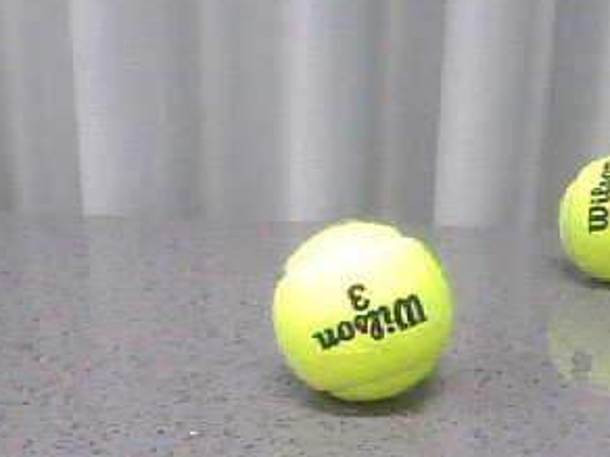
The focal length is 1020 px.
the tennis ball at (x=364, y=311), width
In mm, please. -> Around 66 millimetres.
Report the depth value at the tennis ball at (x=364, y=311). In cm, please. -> Around 36.3 centimetres.
